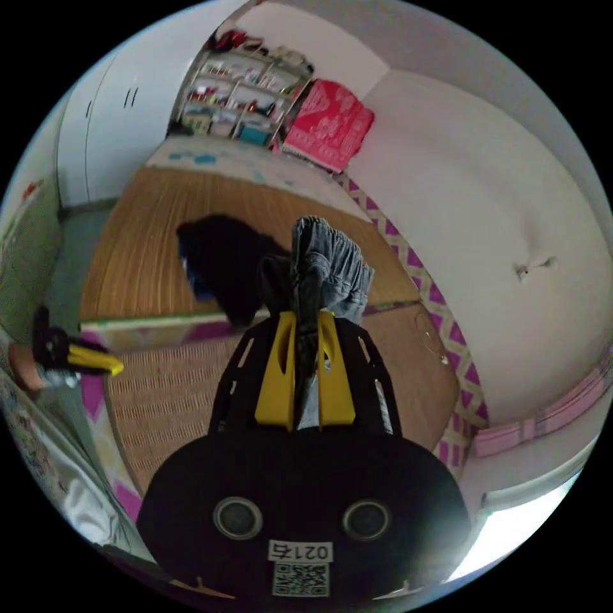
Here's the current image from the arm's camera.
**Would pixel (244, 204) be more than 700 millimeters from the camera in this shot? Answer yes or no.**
Yes

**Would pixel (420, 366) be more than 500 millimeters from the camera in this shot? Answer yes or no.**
Yes

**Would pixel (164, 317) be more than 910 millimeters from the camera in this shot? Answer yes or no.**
No

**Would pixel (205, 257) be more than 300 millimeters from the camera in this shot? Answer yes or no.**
Yes

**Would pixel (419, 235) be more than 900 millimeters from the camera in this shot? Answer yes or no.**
Yes

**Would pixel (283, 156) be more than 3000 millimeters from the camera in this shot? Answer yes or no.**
No

